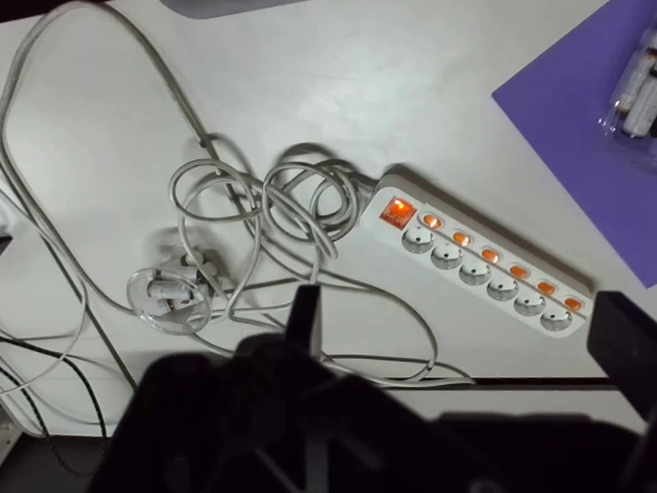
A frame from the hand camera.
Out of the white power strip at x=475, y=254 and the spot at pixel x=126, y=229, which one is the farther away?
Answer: the spot at pixel x=126, y=229
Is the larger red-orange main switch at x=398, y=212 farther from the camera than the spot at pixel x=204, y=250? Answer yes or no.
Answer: no
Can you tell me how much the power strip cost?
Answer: No, I can't tell its price from this image.
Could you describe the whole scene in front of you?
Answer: I'm looking at a pale work surface with a white multi-socket power strip, its orange switches glowing, and a messy tangle of light-coloured cables beside it. A clear round container with small cylindrical items sits among the cables on the left, and more cylindrical items in clear plastic rest on a purple sheet at the upper right. Dark, blurry parts of my gripper cover much of the bottom of the view.
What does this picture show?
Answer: It shows a white power strip with lit orange switches on a pale surface, next to tangled white cables, with a purple sheet at the right and dark gripper parts at the bottom.
